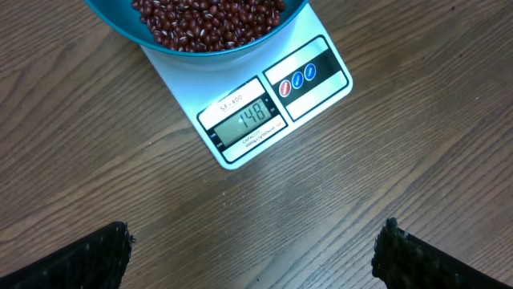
Prompt: Work out how far left or right the scale @ x=321, y=88 is from the claw. Answer in cm. Tell me briefly.
Response: About 6.2 cm right, I think.

Prompt: remaining TCP advance to the scale @ x=321, y=88 (cm)? Tell me briefly.
Response: Approximately 18.0 cm.

Prompt: Give the vertical distance between the gripper's pointing direction and the scale @ x=321, y=88 in the hand-mounted camera view. Answer in cm. Answer in a sentence.
Response: The scale @ x=321, y=88 is 1.1 cm up.

